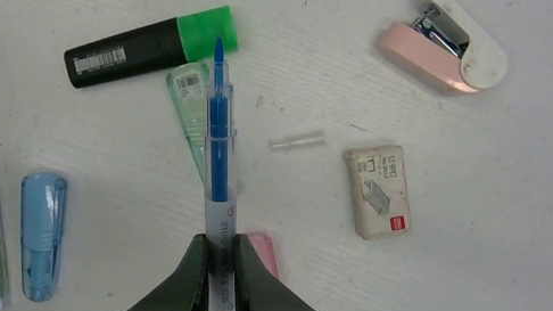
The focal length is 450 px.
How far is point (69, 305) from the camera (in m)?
0.30
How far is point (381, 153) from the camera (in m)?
0.27
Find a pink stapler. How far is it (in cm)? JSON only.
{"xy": [444, 48], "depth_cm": 25.0}
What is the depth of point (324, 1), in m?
0.27
